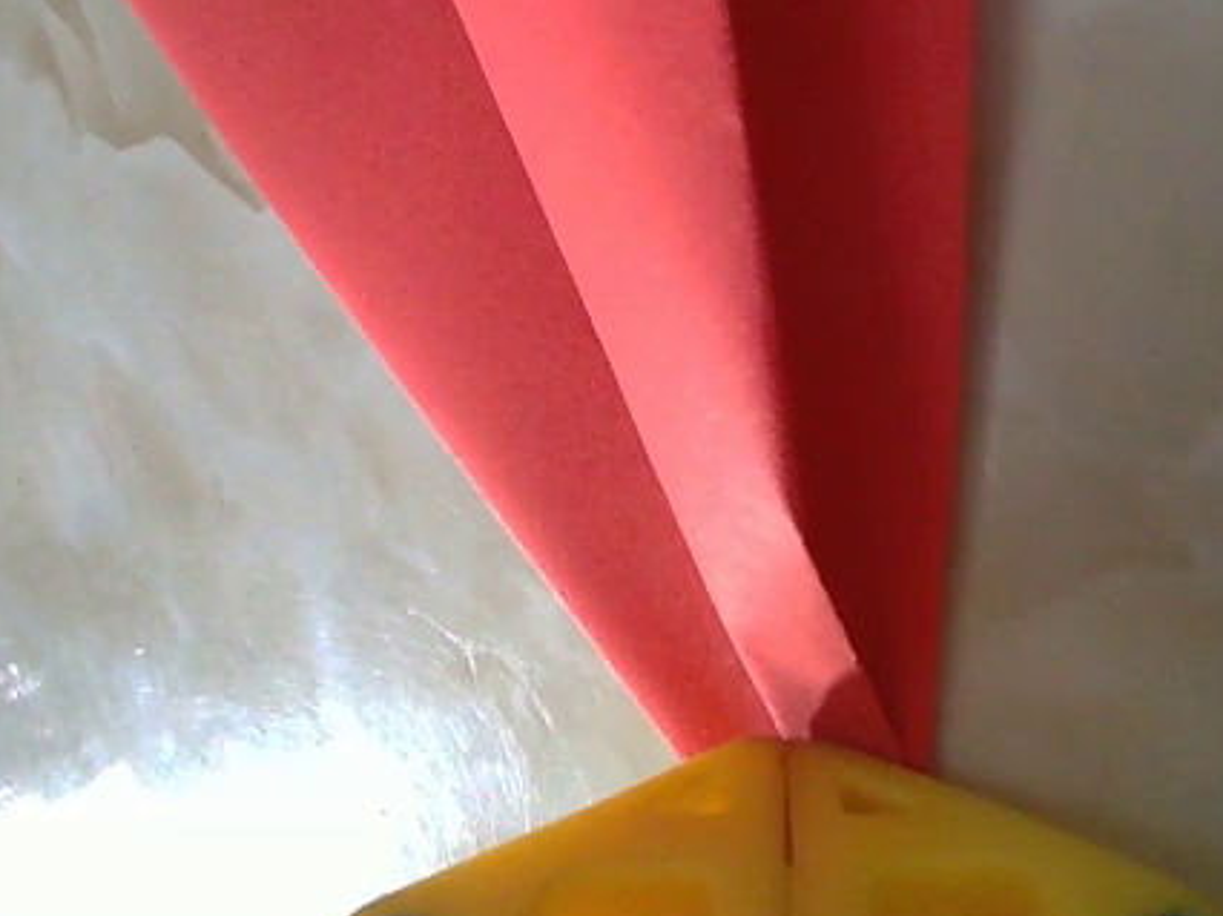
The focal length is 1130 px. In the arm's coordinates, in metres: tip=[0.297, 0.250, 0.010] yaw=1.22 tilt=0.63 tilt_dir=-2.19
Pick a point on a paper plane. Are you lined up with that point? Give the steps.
Paper plane: at (633, 190)
Spot straight below the gripper: (794, 790)
Error right in the picture ≈ -0.010 m
Error up in the picture ≈ 0.050 m
Picture right, in the arm's axes = (cos(yaw), sin(yaw)) = (cos(1.22), sin(1.22)) = (0.344, 0.939)
Picture up, in the arm's axes = (-sin(yaw), cos(yaw)) = (-0.939, 0.344)
Move = error right × picture right + error up × picture up = -0.010 × (0.344, 0.939) + 0.050 × (-0.939, 0.344) = (-0.050, 0.008) m
Target = tip + move = (0.297, 0.250) + (-0.050, 0.008) = (0.247, 0.258) m
Length of the move = √((-0.050)² + 0.008²) = 0.051 m
Lined up (within 0.02 m)? 0.051 ≥ 0.02, so no
